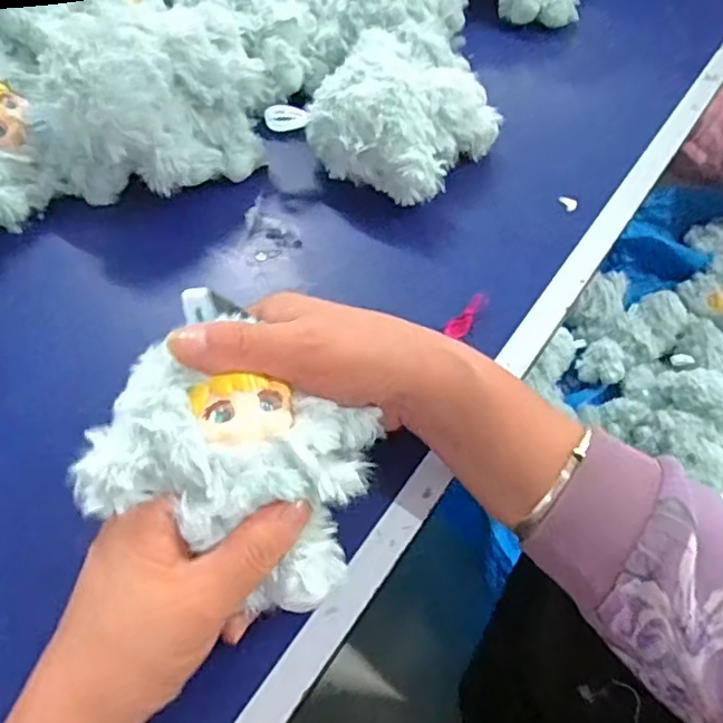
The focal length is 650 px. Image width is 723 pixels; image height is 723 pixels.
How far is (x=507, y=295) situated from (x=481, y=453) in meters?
0.14

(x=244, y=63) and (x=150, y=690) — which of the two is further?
(x=244, y=63)

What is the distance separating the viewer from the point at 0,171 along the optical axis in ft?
1.38

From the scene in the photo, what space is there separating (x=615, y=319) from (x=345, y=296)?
0.69 meters

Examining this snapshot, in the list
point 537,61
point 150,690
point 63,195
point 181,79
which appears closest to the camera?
point 150,690

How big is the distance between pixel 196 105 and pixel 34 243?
141 millimetres

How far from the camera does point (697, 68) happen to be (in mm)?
550

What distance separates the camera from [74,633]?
0.826ft

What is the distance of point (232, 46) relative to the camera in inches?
16.71

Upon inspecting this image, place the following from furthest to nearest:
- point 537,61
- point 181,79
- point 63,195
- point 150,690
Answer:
point 537,61 → point 63,195 → point 181,79 → point 150,690

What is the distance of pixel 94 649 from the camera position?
0.802 feet

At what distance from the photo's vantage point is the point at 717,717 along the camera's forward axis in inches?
11.30

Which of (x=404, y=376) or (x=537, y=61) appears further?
(x=537, y=61)

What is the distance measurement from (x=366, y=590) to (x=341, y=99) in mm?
306

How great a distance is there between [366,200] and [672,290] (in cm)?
77.3

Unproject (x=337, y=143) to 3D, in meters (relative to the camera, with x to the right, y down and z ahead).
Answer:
(-0.016, -0.146, 0.432)

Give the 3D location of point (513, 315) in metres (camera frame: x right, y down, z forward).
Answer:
(0.098, -0.030, 0.414)

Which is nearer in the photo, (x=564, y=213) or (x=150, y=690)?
(x=150, y=690)

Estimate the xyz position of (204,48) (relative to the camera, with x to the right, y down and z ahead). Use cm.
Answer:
(-9.8, -19.6, 40.5)

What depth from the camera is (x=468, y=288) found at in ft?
1.36

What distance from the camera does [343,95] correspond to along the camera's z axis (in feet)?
1.40

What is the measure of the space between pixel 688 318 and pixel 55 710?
100.5 cm

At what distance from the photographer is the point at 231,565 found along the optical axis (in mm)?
264
